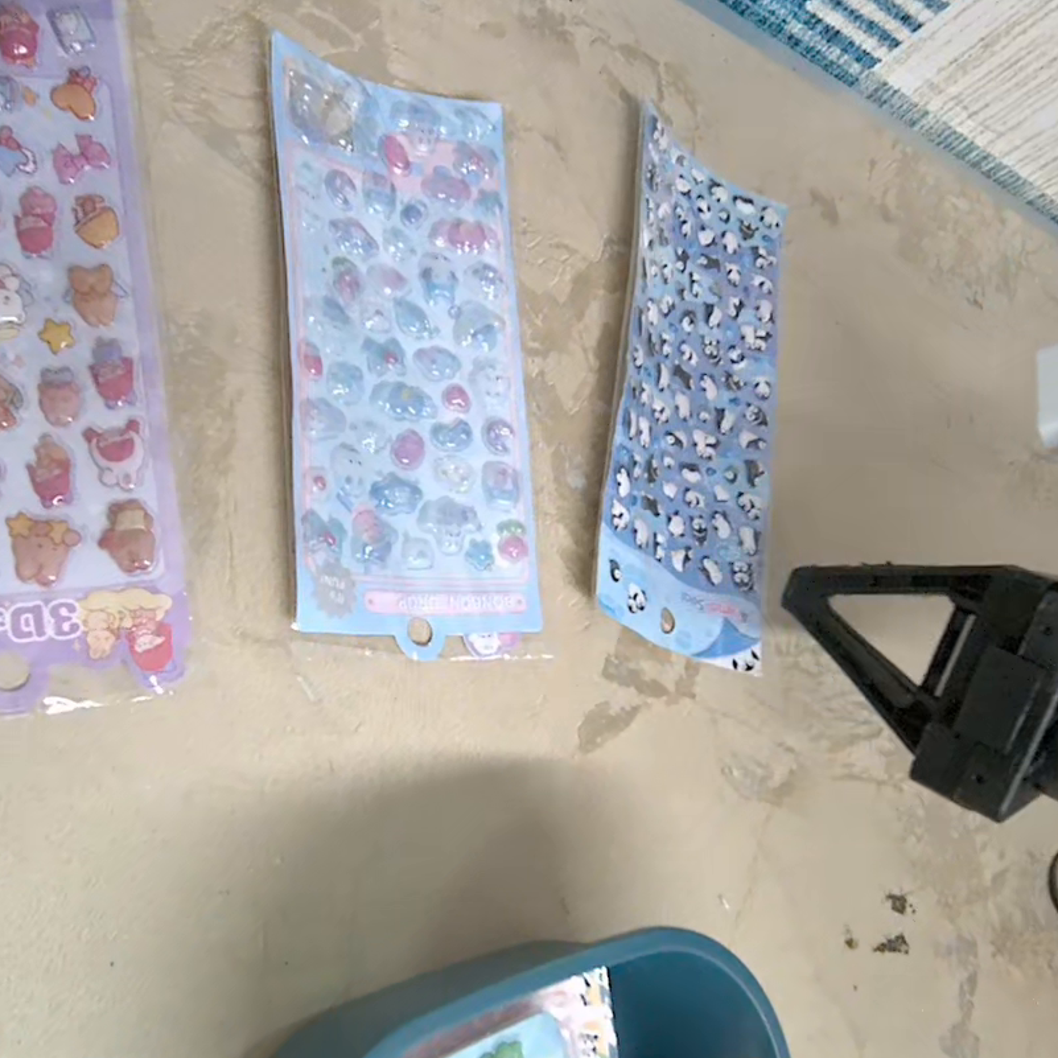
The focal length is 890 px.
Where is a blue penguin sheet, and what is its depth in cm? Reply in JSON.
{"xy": [691, 449], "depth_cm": 36.7}
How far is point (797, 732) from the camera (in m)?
0.378
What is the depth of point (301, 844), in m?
0.261
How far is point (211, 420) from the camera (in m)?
0.268
